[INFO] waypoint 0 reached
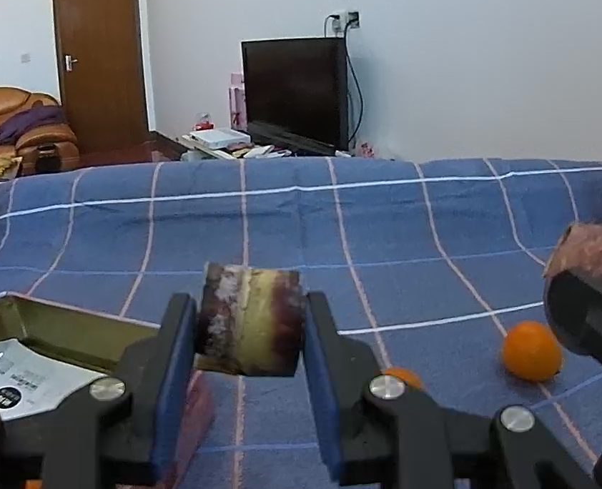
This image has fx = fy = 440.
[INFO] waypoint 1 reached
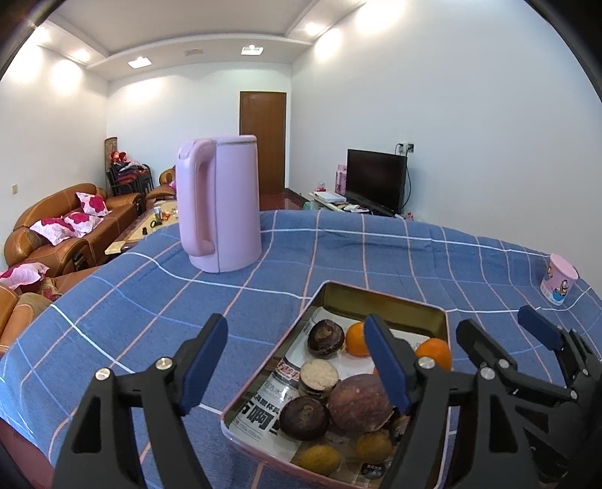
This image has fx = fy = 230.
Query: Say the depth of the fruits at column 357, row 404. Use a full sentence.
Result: The depth of the fruits at column 357, row 404 is 13.0 cm.
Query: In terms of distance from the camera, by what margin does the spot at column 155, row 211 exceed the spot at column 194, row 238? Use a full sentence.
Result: Subtracting the depth of the spot at column 194, row 238 from that of the spot at column 155, row 211 gives 128.6 cm.
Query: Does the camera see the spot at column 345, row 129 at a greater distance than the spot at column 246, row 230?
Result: Yes.
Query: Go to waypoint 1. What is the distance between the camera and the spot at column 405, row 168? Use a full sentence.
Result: The range from the camera to the spot at column 405, row 168 is 141.9 cm.
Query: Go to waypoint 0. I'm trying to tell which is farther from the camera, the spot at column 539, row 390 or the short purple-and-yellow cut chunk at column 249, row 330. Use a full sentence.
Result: Between the spot at column 539, row 390 and the short purple-and-yellow cut chunk at column 249, row 330, the one lying at greater depth is the spot at column 539, row 390.
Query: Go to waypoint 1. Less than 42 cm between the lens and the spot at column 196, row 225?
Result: Yes.
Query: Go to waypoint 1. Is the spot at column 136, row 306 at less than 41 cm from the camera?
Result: Yes.
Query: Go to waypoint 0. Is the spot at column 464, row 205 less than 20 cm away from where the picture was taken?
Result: No.
